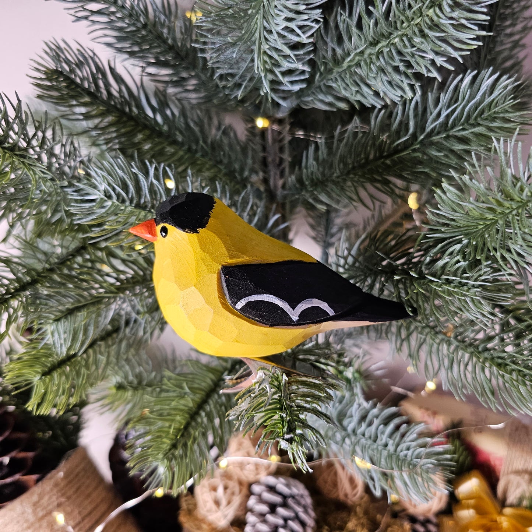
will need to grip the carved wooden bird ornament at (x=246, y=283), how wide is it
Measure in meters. 0.048
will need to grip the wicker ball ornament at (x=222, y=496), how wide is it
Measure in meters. 0.027
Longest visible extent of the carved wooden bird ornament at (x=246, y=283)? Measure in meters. 0.105
